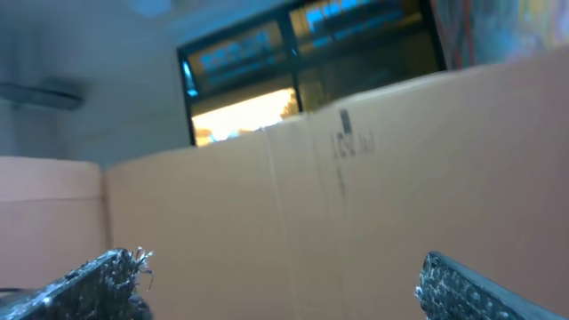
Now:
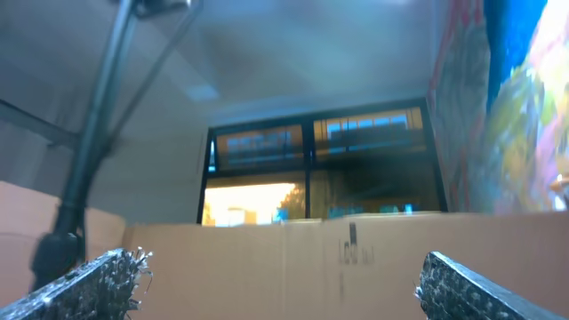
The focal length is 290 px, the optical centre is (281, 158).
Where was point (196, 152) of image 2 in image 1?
[170, 79]
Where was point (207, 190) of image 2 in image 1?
[194, 118]
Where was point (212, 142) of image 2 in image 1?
[185, 64]
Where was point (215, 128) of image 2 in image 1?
[184, 47]
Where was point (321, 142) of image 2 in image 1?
[303, 36]
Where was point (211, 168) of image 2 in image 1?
[191, 92]
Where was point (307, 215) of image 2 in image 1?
hidden
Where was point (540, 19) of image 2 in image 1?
out of view
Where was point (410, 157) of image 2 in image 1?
[404, 31]
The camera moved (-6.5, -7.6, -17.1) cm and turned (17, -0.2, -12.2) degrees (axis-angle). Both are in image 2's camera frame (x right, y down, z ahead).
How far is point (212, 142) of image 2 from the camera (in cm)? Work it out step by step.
Match in image 1: (185, 64)
Lens distortion: small
Without the rotation = (185, 64) rotated by (-17, 0.2, 12.2) degrees = (203, 136)
Shift in x = 203 - 212 = -9 px, too small to triangulate
Depth by eye ≈ 374.6 cm
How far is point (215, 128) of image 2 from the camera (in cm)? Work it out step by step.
Match in image 1: (184, 47)
Lens distortion: small
Without the rotation = (184, 47) rotated by (-17, 0.2, 12.2) degrees = (207, 121)
Shift in x = 207 - 215 = -8 px, too small to triangulate
Depth by eye ≈ 383.5 cm
